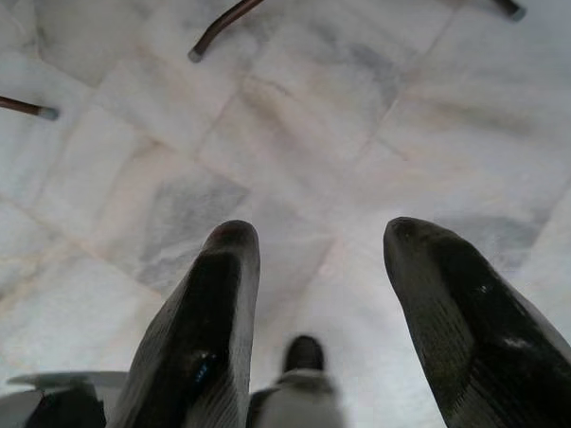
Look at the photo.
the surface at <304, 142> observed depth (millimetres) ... 722
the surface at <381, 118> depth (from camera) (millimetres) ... 713
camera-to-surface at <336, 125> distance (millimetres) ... 721
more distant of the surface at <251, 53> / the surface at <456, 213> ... surface at <251, 53>
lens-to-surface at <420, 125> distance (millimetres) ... 702
